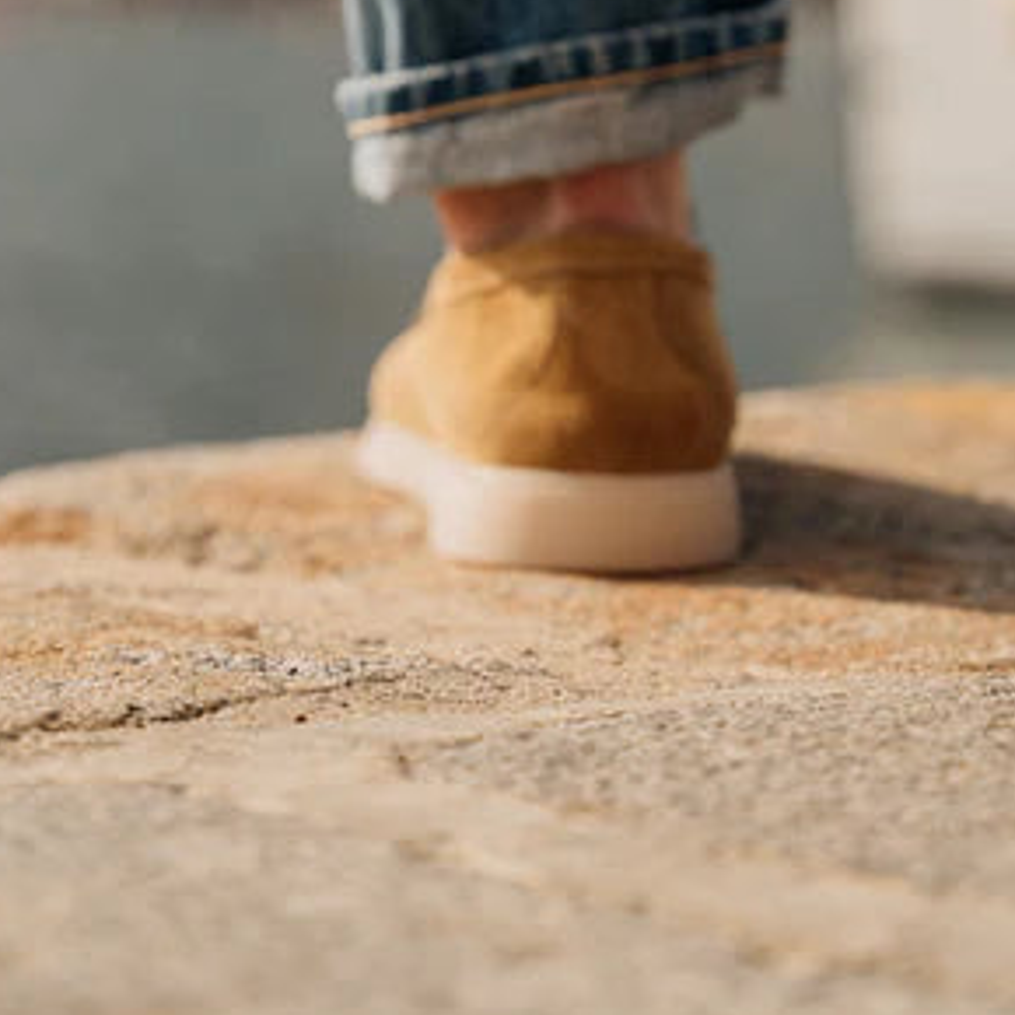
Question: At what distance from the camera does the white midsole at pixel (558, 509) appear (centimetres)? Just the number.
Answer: 107.1

